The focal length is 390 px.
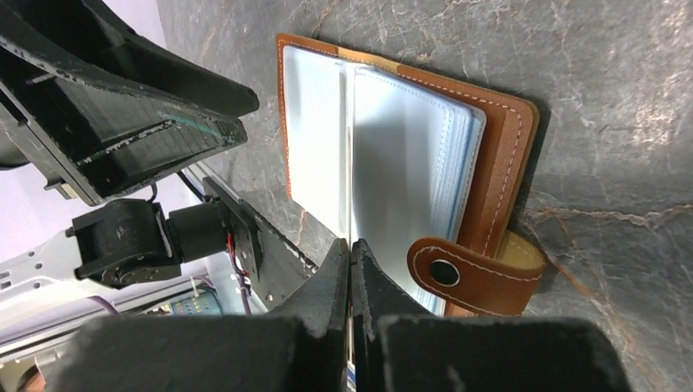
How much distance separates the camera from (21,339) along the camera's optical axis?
0.650 meters

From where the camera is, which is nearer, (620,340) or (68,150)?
(620,340)

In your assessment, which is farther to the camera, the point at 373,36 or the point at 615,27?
the point at 373,36

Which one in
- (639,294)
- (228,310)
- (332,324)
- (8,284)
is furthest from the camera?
(228,310)

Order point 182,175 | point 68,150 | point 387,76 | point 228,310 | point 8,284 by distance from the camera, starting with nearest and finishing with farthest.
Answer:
point 387,76 < point 68,150 < point 8,284 < point 182,175 < point 228,310

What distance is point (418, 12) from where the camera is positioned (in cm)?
13.5

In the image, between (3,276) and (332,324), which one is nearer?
(332,324)

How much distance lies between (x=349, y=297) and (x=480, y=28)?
0.088 meters

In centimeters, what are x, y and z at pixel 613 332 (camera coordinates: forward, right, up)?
(10.2, 7.3, -3.8)

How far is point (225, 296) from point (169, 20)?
43.9 centimetres

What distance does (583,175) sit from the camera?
100 mm

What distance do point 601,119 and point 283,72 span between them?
0.167 m

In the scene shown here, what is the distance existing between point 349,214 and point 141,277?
302mm

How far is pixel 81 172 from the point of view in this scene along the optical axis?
188 mm

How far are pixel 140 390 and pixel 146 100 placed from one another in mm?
185

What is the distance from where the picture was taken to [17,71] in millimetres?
167

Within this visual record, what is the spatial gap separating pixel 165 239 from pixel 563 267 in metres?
0.407

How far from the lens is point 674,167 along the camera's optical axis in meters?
0.082

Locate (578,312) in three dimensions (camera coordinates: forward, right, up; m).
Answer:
(0.110, 0.068, -0.034)

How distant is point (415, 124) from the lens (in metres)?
0.136

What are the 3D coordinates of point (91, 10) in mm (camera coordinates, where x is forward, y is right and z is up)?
(211, -138, 100)

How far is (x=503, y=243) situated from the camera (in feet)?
0.398

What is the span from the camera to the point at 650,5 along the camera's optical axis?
7.9cm
